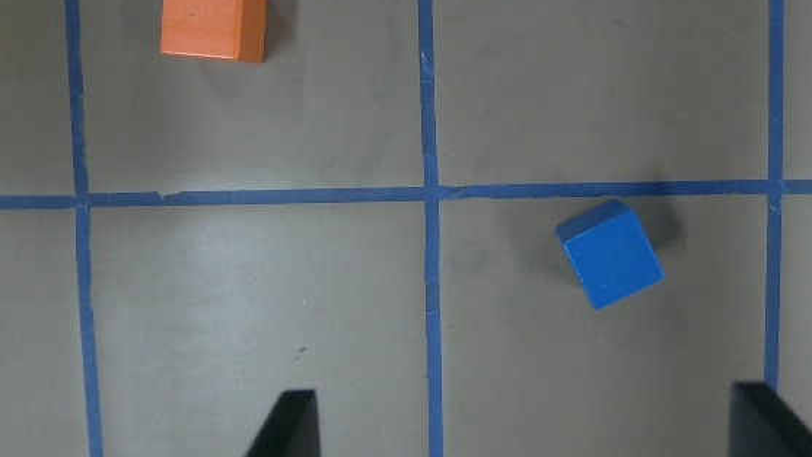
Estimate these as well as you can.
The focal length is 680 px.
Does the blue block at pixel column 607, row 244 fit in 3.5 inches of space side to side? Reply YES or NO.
YES
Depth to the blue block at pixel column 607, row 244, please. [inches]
16.7
